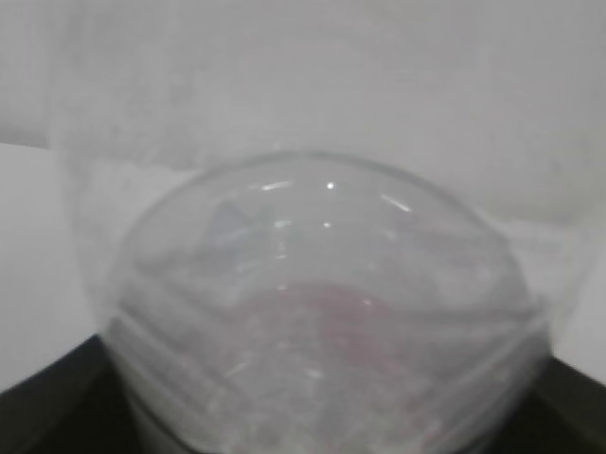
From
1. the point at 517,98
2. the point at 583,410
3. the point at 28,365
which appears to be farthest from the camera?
the point at 517,98

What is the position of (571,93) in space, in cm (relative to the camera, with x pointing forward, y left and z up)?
(26.5, -15.1, 6.6)

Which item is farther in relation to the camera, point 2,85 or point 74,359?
point 2,85

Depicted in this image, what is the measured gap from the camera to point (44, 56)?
30.2cm

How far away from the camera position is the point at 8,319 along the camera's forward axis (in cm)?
21.2

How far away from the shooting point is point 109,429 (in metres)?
0.077

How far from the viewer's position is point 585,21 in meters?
0.240

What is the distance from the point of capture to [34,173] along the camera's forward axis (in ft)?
0.980

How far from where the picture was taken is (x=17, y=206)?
0.894 ft

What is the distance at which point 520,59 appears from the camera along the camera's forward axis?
25.7 cm

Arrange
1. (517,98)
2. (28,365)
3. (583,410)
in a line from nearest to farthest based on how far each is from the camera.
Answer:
(583,410), (28,365), (517,98)

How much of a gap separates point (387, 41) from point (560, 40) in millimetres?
90

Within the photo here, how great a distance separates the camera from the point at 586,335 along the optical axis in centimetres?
22.2

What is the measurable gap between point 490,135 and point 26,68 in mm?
303

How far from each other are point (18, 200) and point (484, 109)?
282 mm

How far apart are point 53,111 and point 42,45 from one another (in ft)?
0.147

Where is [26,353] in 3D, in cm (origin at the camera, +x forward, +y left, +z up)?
(19.9, 11.8, -6.1)

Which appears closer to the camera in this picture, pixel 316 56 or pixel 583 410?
pixel 583 410

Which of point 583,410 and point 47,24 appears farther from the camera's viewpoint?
point 47,24

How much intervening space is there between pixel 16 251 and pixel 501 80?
280 millimetres

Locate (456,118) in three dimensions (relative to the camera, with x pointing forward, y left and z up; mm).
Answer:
(284, -93, 56)

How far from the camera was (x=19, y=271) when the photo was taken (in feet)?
0.767

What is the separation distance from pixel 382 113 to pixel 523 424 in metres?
0.238
